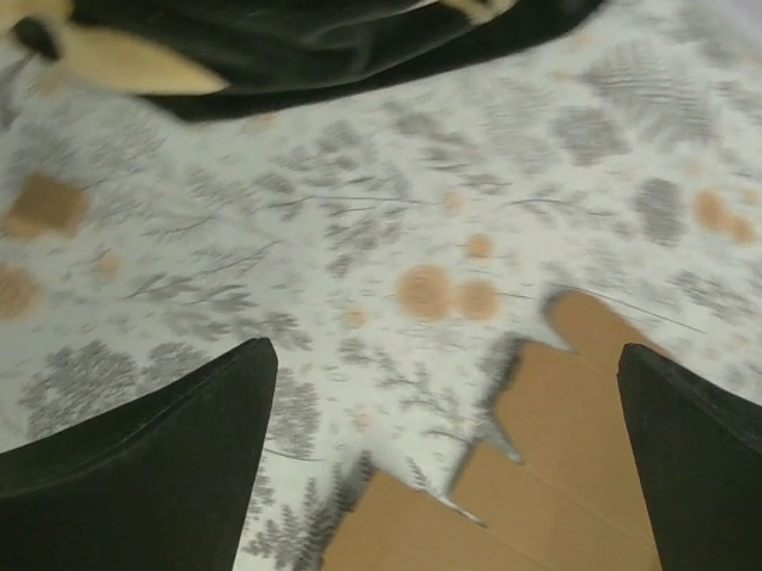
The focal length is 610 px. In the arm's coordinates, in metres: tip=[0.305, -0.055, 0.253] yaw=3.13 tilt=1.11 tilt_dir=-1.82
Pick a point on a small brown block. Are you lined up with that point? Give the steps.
Small brown block: at (48, 209)
Going straight down, the gripper lands at: (283, 375)
Error right in the image ~ -0.131 m
Error up in the image ~ 0.086 m
Image right, in the arm's axes = (cos(yaw), sin(yaw)) = (cos(3.13), sin(3.13)) = (-1.000, 0.012)
Image up, in the arm's axes = (-sin(yaw), cos(yaw)) = (-0.012, -1.000)
Move = error right * image right + error up * image up = -0.131 * (-1.000, 0.012) + 0.086 * (-0.012, -1.000) = (0.130, -0.088) m
New position = tip + move = (0.305, -0.055) + (0.130, -0.088) = (0.435, -0.143) m
Distance to move = sqrt(0.130**2 + (-0.088)**2) = 0.157 m
Lined up (within 0.02 m)? 0.157 >= 0.02, so no
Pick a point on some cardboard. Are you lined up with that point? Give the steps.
Cardboard: at (557, 553)
Going straight down, the gripper lands at: (283, 375)
Error right in the image ~ 0.196 m
Error up in the image ~ -0.123 m
Image right, in the arm's axes = (cos(yaw), sin(yaw)) = (cos(3.13), sin(3.13)) = (-1.000, 0.012)
Image up, in the arm's axes = (-sin(yaw), cos(yaw)) = (-0.012, -1.000)
Move = error right * image right + error up * image up = 0.196 * (-1.000, 0.012) + (-0.123) * (-0.012, -1.000) = (-0.195, 0.125) m
New position = tip + move = (0.305, -0.055) + (-0.195, 0.125) = (0.110, 0.070) m
Distance to move = sqrt((-0.195)**2 + 0.125**2) = 0.232 m
Lined up (within 0.02 m)? 0.232 >= 0.02, so no
